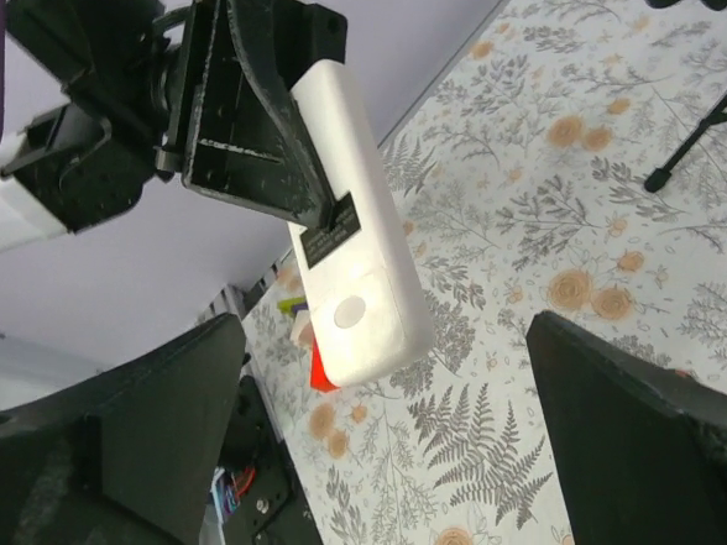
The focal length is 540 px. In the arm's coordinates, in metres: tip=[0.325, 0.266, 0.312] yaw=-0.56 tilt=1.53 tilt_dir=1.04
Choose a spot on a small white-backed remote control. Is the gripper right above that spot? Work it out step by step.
Small white-backed remote control: at (370, 316)
Where the gripper would land: (692, 504)
Error right in the image ≈ -0.031 m
Error up in the image ≈ 0.025 m
Image right, in the arm's axes = (cos(yaw), sin(yaw)) = (cos(-0.56), sin(-0.56)) = (0.847, -0.531)
Image up, in the arm's axes = (-sin(yaw), cos(yaw)) = (0.531, 0.847)
Move = error right × image right + error up × image up = -0.031 × (0.847, -0.531) + 0.025 × (0.531, 0.847) = (-0.013, 0.038) m
New position = tip + move = (0.325, 0.266) + (-0.013, 0.038) = (0.312, 0.304) m
Distance to move = √((-0.013)² + 0.038²) = 0.040 m
Lined up (within 0.02 m)? 0.040 ≥ 0.02, so no
